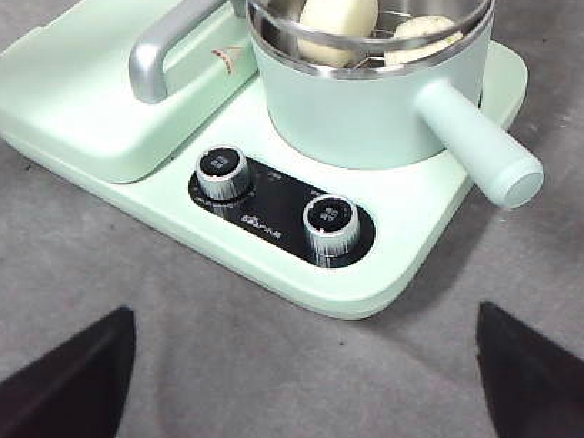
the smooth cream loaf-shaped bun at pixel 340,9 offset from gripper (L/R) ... 25 millimeters to the right
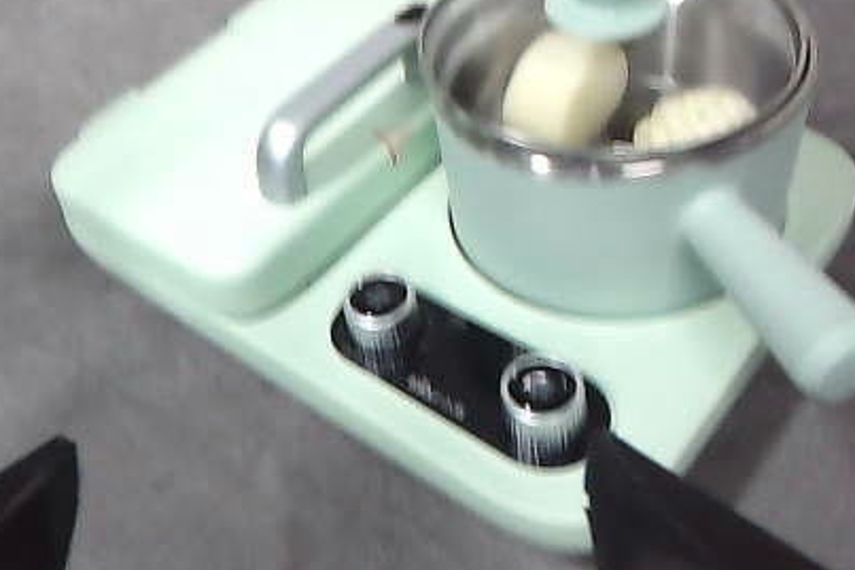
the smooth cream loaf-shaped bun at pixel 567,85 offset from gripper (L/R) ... 107 millimeters to the right
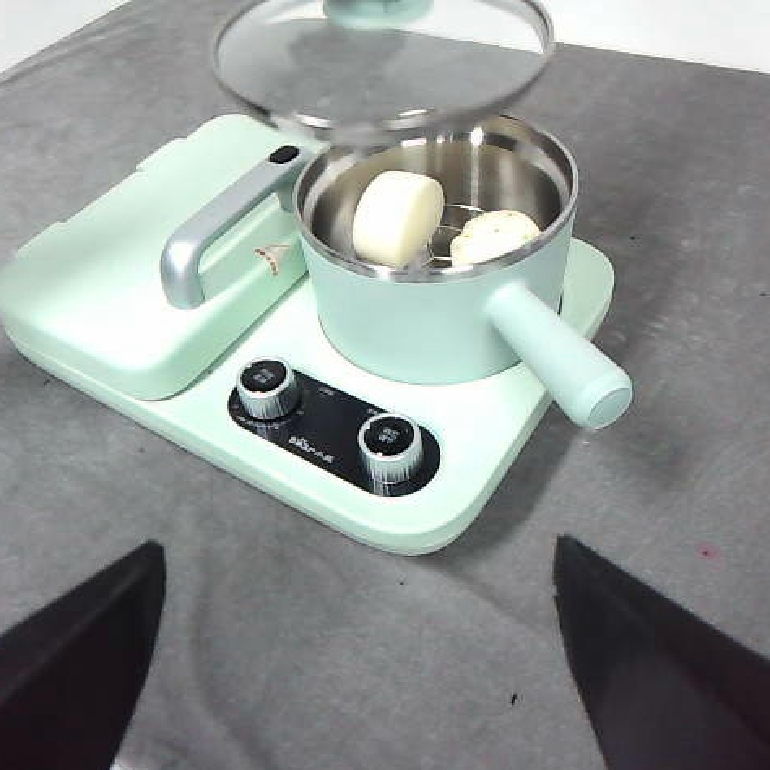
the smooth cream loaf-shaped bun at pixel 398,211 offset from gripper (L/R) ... 25 millimeters to the right
